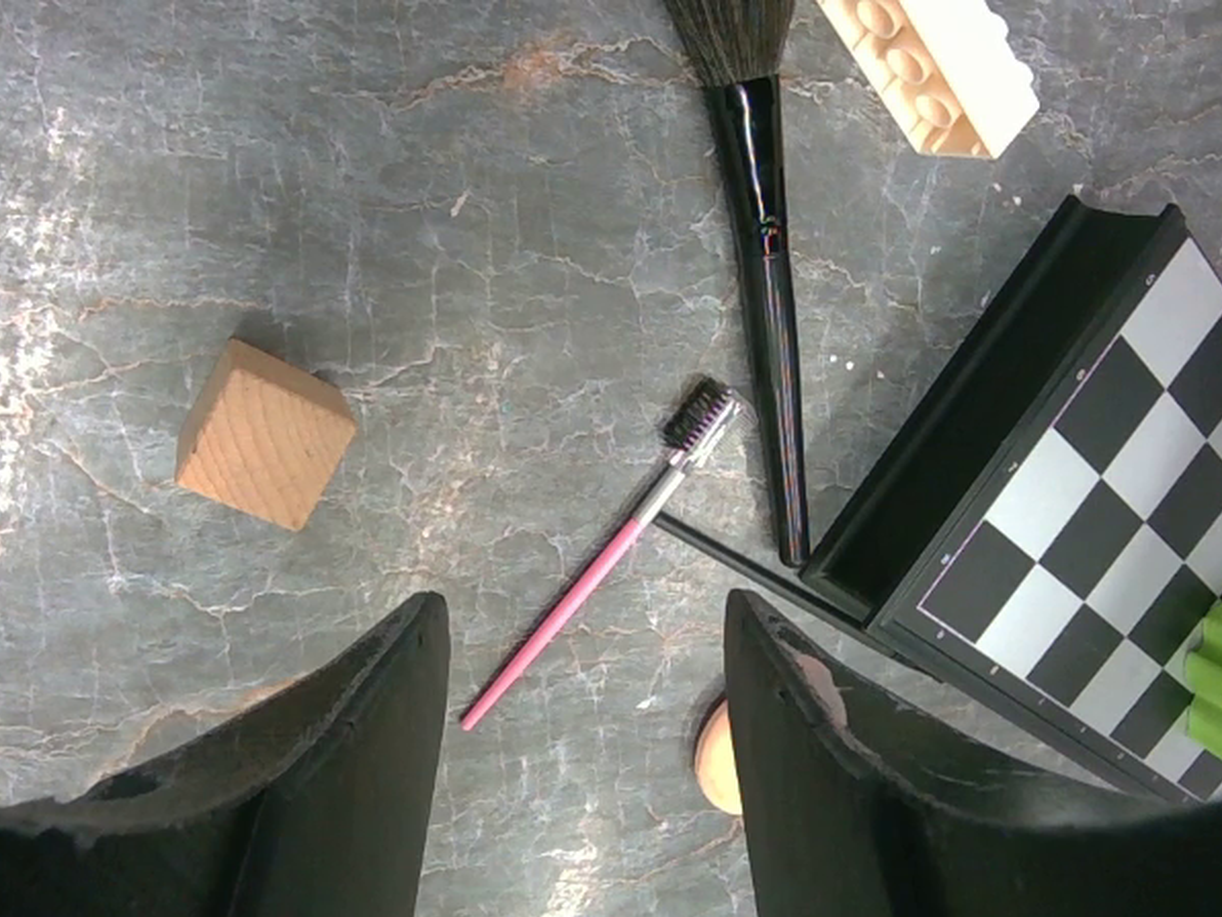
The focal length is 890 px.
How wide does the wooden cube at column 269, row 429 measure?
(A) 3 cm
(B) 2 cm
(A) 3 cm

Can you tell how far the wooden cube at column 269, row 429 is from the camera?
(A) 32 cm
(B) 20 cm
(B) 20 cm

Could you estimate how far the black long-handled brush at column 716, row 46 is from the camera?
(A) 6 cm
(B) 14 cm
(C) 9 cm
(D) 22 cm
(D) 22 cm

